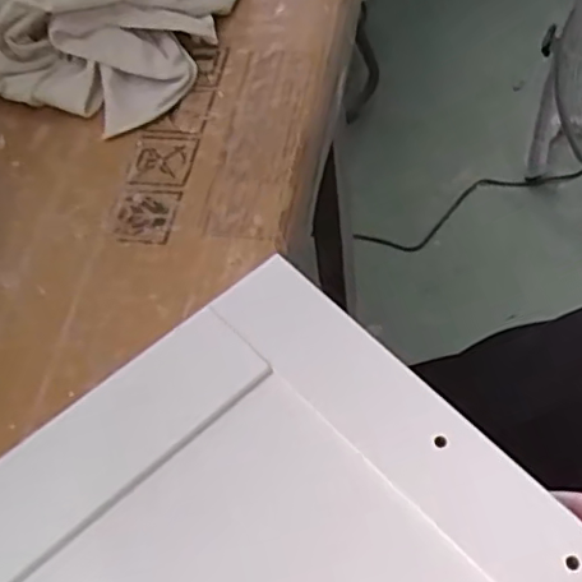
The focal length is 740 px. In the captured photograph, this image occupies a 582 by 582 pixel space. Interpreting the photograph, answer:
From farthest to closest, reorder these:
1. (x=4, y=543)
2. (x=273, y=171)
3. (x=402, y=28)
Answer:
1. (x=402, y=28)
2. (x=273, y=171)
3. (x=4, y=543)

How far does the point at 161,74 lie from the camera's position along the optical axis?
415 mm

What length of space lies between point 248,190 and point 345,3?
0.16 metres

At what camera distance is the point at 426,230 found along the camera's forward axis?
4.287ft

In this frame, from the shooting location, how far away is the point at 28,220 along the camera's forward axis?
1.237 ft

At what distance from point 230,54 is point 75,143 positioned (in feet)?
0.33

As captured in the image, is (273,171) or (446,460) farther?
(273,171)

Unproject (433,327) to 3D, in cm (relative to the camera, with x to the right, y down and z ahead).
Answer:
(24.2, 6.1, 123.4)

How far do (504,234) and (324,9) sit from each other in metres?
0.95

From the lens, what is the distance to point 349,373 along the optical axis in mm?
301

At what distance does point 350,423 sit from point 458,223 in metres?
1.07

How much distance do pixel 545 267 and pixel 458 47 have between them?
64.8cm

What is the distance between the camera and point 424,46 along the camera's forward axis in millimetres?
1641

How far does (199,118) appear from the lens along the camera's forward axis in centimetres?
40.6

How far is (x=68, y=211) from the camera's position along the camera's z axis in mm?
378

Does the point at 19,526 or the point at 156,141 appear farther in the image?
the point at 156,141

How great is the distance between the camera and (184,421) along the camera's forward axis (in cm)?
29.5

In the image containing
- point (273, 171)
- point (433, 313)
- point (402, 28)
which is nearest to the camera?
point (273, 171)

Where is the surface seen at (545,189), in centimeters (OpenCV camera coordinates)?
(47.7, -19.1, 133.7)

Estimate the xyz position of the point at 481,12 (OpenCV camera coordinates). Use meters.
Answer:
(0.442, -0.646, 1.666)

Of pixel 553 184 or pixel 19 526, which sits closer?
pixel 19 526

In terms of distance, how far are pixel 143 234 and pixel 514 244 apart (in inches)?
41.51

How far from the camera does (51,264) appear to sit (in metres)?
0.36
